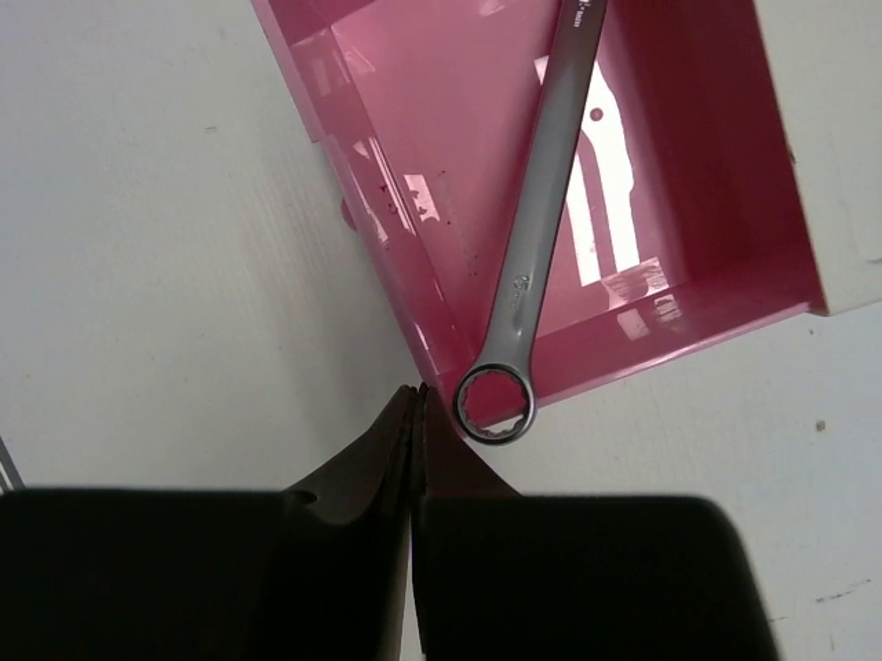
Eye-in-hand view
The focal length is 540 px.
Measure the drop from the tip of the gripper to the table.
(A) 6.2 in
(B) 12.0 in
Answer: A
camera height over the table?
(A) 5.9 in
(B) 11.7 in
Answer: B
